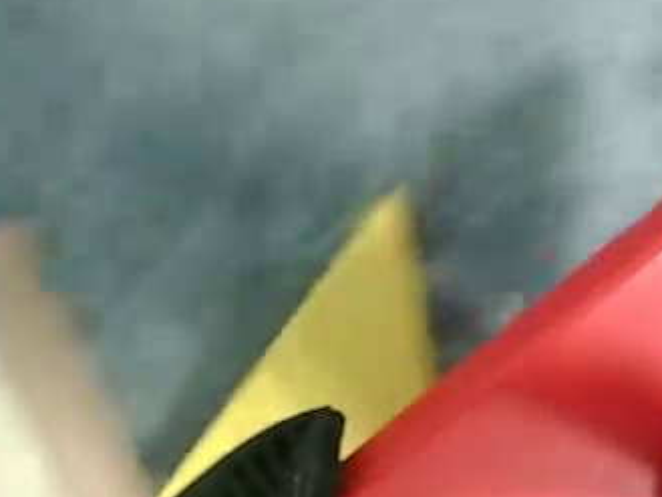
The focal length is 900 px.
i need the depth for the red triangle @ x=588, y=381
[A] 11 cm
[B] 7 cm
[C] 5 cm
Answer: [A] 11 cm
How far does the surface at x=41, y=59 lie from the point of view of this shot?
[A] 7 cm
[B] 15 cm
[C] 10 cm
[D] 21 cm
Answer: [B] 15 cm
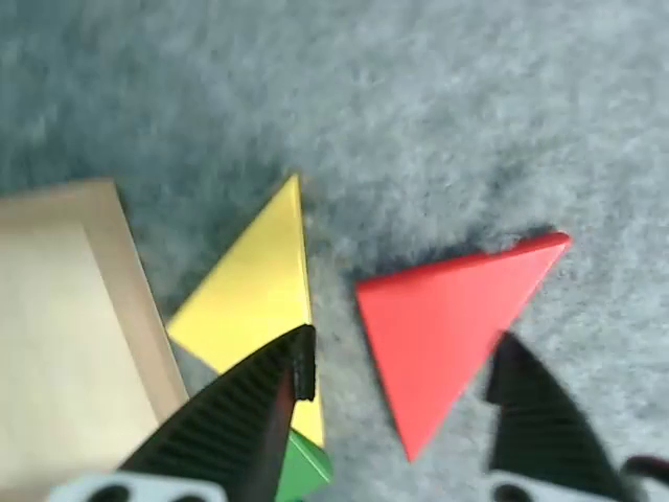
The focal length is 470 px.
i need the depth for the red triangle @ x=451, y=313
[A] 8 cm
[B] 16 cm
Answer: [B] 16 cm
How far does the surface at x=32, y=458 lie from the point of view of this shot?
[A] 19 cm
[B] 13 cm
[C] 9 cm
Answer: [A] 19 cm
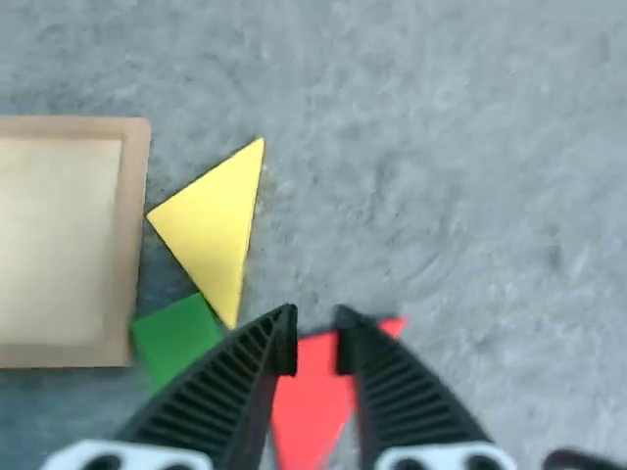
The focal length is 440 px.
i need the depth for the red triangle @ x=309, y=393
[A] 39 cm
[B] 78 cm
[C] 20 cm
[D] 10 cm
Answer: [C] 20 cm
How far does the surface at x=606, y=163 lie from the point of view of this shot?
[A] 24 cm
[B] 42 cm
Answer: [A] 24 cm
